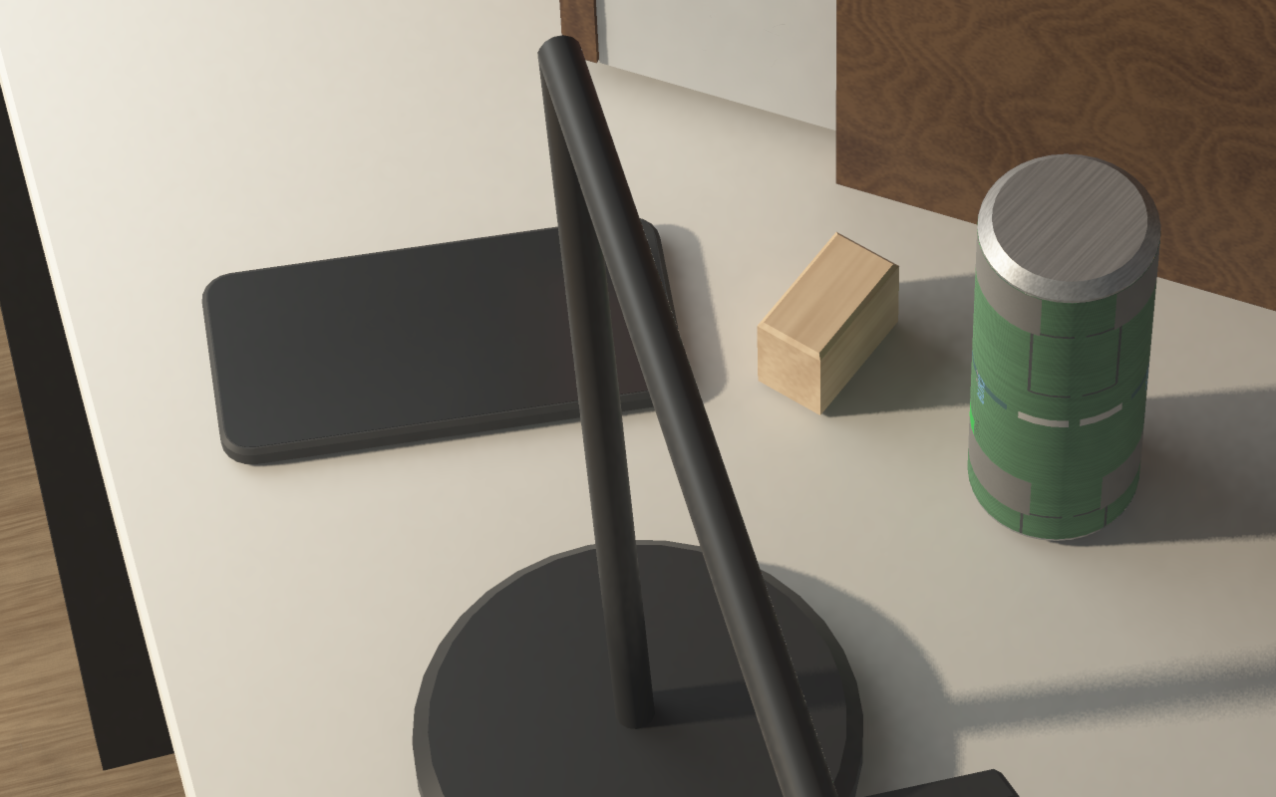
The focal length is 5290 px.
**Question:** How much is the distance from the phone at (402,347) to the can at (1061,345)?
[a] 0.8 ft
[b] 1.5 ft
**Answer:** a

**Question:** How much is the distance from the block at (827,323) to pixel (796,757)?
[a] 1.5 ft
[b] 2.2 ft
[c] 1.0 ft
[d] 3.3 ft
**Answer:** a

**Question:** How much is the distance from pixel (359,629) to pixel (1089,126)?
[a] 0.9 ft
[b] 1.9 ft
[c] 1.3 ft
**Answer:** a

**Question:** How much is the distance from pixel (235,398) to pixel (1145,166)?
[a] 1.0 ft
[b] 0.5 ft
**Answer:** a

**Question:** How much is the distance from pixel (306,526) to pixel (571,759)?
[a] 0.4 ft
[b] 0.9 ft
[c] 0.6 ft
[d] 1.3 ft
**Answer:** a

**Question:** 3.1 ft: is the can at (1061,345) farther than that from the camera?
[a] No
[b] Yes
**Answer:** b

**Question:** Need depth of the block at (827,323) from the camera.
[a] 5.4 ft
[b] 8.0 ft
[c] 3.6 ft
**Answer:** a

